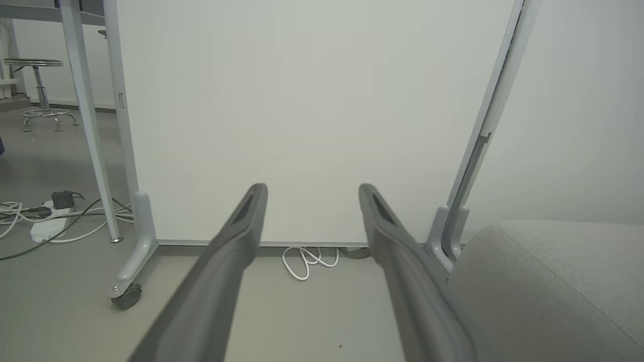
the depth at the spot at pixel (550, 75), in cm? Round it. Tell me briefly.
Roughly 70 cm.

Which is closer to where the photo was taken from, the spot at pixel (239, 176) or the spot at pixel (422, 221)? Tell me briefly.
Closer: the spot at pixel (239, 176)

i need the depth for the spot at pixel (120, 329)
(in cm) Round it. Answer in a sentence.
It's about 56 cm away.

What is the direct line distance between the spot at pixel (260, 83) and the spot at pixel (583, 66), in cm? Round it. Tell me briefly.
Roughly 94 cm.

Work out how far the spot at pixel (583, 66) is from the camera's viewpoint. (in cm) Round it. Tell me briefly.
Close to 69 cm.

